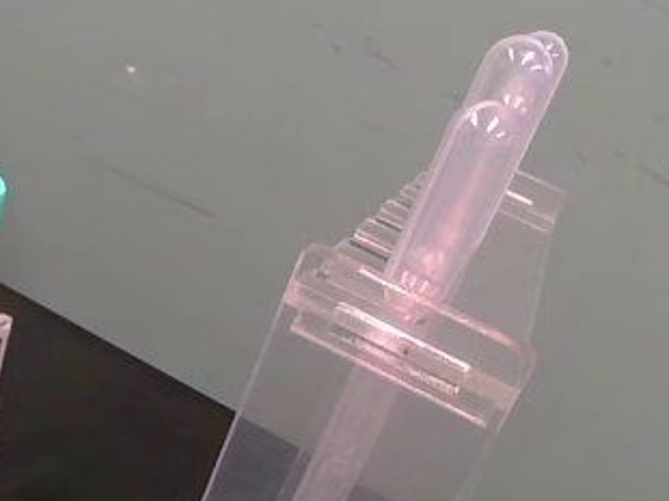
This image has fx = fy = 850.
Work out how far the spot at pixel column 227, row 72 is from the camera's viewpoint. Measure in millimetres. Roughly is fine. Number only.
679
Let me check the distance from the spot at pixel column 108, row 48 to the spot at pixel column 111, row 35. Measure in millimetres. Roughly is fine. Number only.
11
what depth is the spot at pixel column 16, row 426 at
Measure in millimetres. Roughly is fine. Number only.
361
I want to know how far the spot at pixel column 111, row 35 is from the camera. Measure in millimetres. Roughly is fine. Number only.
700
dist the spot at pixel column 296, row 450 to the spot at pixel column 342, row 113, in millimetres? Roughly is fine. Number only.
516
